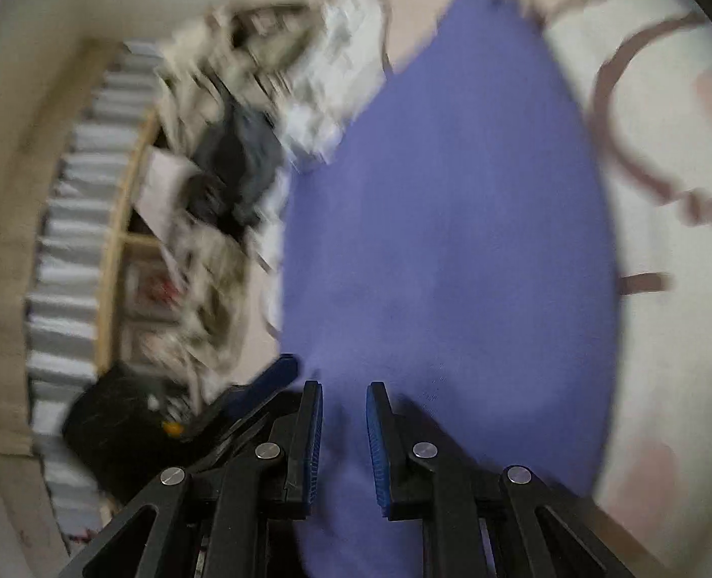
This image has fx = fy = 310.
<question>Judging by depth only, is the purple garment at x=448, y=248 nearer to the viewer than the point at x=107, y=163? True or false?</question>
<answer>true</answer>
<question>Is the point at x=575, y=231 farther from the camera than the point at x=102, y=342, or is it the other way around?</question>
<answer>point at x=102, y=342</answer>
<question>How far from the camera would you say the point at x=292, y=130 is in m? Just the number.</question>
<answer>0.405</answer>
<question>distance camera the point at x=286, y=371
(in m) Just the number.</question>
<answer>0.180</answer>
<question>Depth reading at the point at x=276, y=207 in m? Just the number.</question>
<answer>0.417</answer>
